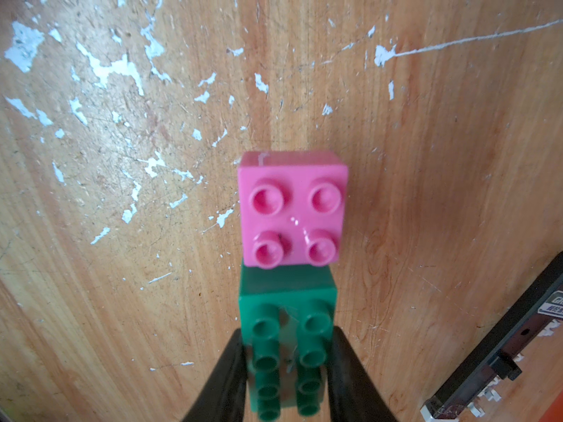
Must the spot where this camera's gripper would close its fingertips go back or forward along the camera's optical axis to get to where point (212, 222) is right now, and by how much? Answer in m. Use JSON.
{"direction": "forward", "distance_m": 0.082}

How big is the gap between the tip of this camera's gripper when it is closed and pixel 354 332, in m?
0.184

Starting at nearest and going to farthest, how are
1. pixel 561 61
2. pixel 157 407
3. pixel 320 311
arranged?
pixel 320 311 < pixel 561 61 < pixel 157 407

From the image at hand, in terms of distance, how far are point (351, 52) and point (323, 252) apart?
12.3cm

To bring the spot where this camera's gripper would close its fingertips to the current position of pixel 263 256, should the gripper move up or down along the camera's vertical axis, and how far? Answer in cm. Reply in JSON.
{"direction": "up", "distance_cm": 3.6}

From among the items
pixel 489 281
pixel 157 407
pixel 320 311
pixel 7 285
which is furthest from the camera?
pixel 157 407

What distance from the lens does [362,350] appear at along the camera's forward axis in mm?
263

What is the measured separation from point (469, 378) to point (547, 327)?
101 millimetres

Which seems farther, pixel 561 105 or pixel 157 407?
pixel 157 407

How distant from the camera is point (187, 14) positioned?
125 millimetres

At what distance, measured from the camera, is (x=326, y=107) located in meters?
0.150

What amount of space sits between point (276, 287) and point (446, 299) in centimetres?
24.8

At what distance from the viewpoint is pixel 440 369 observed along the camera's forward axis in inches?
11.68

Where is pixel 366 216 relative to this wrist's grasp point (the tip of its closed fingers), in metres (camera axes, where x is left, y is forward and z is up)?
(-0.065, 0.092, 0.045)

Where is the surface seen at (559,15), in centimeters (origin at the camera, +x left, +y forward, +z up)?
(-17.4, 14.0, 11.4)

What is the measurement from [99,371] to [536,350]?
508 mm

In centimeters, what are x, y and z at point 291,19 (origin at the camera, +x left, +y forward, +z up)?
(-0.6, 12.9, 9.9)

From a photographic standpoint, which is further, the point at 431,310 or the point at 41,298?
the point at 431,310

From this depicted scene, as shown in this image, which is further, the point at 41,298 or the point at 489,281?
the point at 489,281

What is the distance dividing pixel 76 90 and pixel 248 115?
0.315 ft

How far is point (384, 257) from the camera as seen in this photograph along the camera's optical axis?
0.209 m

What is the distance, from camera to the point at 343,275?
213mm

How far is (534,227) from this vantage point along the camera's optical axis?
0.693 feet

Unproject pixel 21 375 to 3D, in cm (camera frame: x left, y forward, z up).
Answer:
(23.8, 22.7, -14.1)

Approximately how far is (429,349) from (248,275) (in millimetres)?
300

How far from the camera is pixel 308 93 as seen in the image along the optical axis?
0.146 m

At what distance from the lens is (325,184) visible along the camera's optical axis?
0.065 metres
